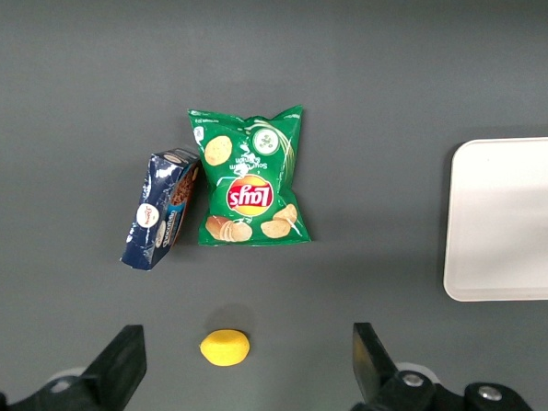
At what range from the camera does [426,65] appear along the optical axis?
0.504 meters

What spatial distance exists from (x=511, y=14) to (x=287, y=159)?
364mm

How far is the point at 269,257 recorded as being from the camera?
1.876 ft

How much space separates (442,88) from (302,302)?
1.273ft

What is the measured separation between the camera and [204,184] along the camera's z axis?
0.543m

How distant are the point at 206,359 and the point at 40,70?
0.519 m

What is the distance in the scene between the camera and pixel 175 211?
475mm

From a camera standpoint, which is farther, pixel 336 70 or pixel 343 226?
pixel 343 226

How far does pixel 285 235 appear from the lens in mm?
517

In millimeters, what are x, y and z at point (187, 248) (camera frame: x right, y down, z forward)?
(-138, 69, 568)

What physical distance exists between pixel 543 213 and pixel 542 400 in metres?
0.358

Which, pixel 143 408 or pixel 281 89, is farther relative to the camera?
pixel 143 408

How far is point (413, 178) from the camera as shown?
54.0cm

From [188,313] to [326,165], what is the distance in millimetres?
333

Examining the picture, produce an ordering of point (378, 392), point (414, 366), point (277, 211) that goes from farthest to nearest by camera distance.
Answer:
point (414, 366), point (277, 211), point (378, 392)

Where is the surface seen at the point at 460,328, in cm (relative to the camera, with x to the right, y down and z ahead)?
(31.5, 20.9, 59.9)

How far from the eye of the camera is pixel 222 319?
1.955 feet

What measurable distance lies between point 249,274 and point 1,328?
43.6cm

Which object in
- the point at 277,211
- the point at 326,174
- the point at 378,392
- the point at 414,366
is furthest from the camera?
the point at 414,366

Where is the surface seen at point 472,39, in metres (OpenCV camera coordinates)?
(0.276, -0.230, 0.497)

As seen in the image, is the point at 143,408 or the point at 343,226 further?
the point at 143,408

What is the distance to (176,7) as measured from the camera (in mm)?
489

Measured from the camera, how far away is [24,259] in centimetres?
57.1
